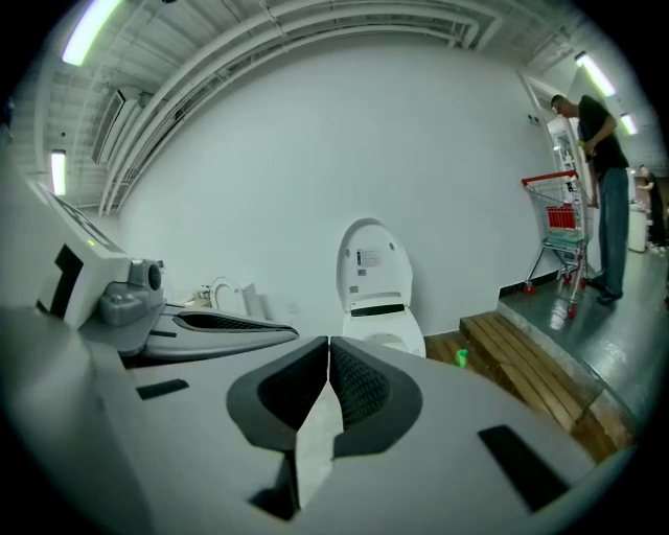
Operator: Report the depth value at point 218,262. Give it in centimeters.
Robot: Roughly 119.8 centimeters
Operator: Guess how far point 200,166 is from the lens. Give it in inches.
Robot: Roughly 40.6 inches
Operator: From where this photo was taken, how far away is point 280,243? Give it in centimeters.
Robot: Roughly 105.9 centimeters
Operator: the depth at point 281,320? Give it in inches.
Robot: Roughly 47.8 inches
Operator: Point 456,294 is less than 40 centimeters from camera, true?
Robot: No
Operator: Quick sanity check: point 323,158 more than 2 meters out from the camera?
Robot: No
